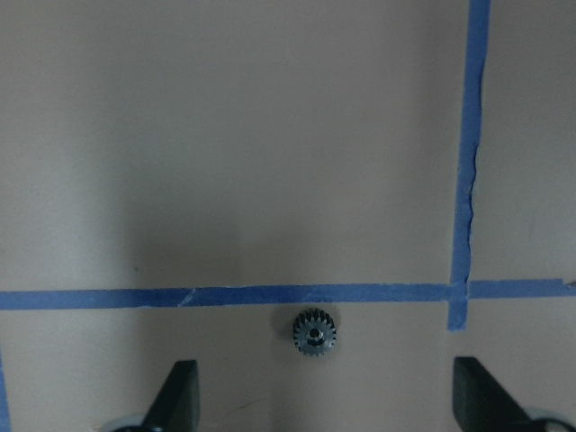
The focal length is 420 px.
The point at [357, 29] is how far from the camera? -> around 19.1cm
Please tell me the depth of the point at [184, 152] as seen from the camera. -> around 19.9cm
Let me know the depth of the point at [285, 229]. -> around 20.7cm
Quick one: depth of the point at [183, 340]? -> around 21.6cm
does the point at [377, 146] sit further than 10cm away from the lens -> yes
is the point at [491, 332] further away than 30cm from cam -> no
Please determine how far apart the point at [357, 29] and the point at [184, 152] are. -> around 9.9cm
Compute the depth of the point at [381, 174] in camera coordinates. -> around 20.4cm
